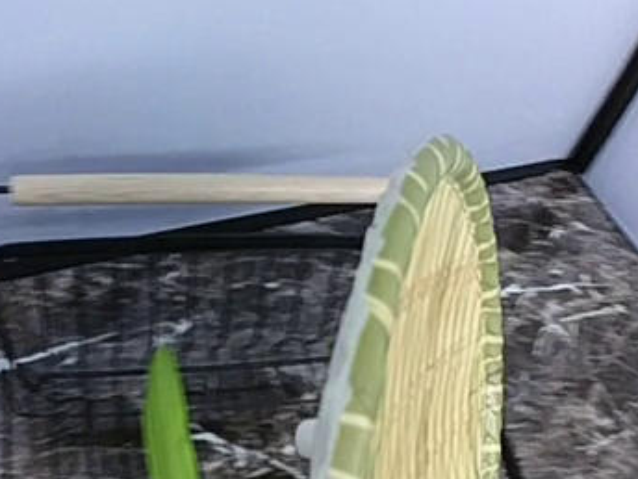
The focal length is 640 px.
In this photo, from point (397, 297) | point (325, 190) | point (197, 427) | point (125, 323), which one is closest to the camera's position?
point (397, 297)

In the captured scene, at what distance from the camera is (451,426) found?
166 millimetres

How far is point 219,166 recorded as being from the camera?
1.940 feet

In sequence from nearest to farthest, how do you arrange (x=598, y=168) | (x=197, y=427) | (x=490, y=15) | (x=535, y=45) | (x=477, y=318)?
1. (x=477, y=318)
2. (x=197, y=427)
3. (x=490, y=15)
4. (x=535, y=45)
5. (x=598, y=168)

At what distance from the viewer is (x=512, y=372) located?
1.958ft

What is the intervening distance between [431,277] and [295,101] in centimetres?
44.9

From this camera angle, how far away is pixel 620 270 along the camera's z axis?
742 millimetres

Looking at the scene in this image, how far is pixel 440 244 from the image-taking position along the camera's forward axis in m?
0.151

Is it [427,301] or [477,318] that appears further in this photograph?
[477,318]

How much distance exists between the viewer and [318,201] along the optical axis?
1.343 ft

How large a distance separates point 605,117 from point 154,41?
2.164 feet

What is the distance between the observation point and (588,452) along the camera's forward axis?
1.819 feet

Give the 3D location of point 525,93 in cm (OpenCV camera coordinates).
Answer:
(25.2, -17.6, 73.4)

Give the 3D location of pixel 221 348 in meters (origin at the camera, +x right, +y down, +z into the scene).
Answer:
(-0.084, 0.093, 0.539)

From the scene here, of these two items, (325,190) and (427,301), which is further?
(325,190)

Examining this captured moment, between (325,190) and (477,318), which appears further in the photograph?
(325,190)

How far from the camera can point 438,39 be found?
0.595m

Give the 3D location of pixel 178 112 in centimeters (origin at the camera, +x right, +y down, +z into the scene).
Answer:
(-11.8, -10.7, 52.0)

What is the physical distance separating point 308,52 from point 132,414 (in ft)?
1.106

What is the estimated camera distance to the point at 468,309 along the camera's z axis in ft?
0.566

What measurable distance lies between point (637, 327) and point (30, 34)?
68.7 centimetres

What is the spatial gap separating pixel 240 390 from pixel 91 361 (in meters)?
0.126

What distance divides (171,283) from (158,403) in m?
0.224
